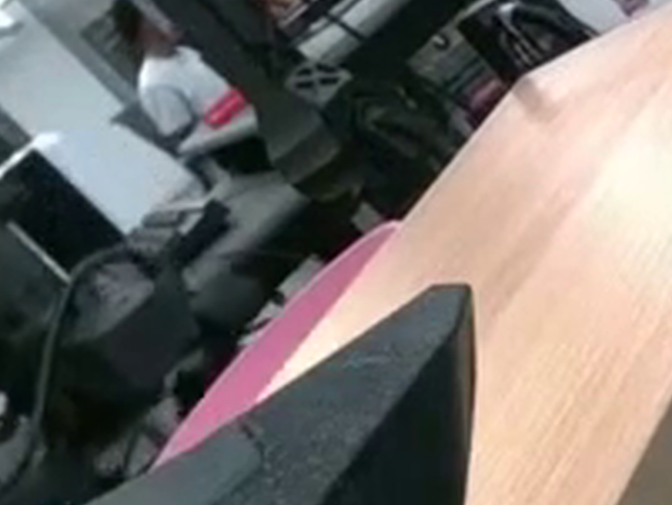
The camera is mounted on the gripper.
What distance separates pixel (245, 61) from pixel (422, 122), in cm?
approximately 13 centimeters
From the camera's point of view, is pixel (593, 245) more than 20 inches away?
no
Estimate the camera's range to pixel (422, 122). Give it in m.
approximately 0.79 meters
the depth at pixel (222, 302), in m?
approximately 1.07 meters
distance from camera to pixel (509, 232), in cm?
approximately 28 centimeters
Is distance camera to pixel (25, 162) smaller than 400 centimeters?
yes
